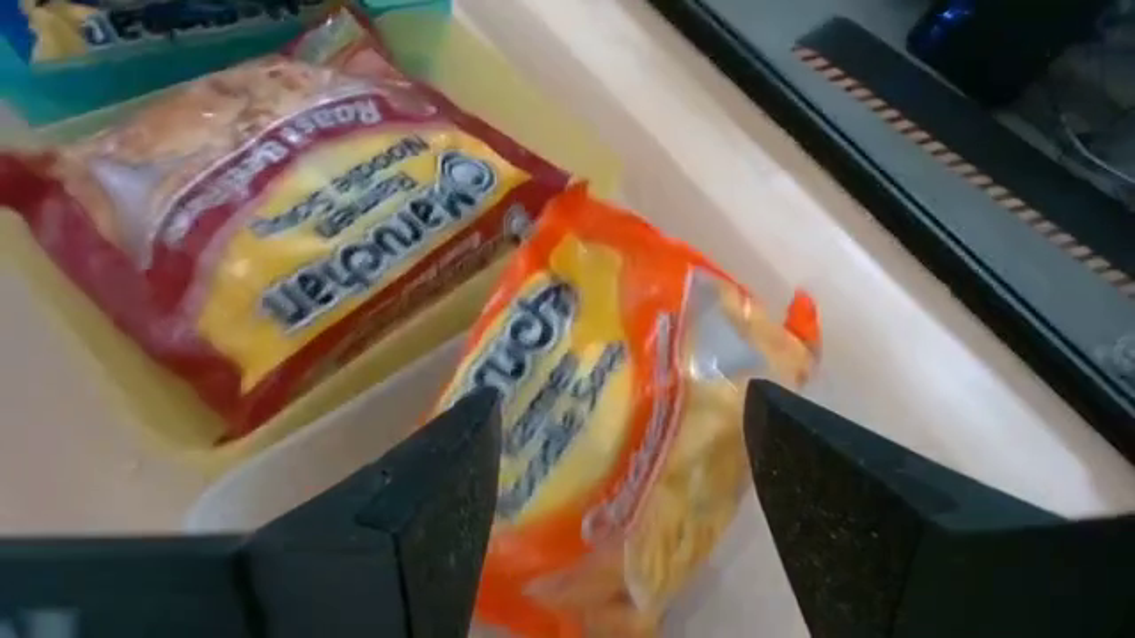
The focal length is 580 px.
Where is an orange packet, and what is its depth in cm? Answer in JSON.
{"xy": [603, 399], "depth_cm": 17.8}
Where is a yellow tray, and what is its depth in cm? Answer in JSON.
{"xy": [123, 383], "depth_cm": 20.8}
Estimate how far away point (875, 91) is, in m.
2.186
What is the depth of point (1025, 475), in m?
0.291
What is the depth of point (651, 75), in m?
0.391
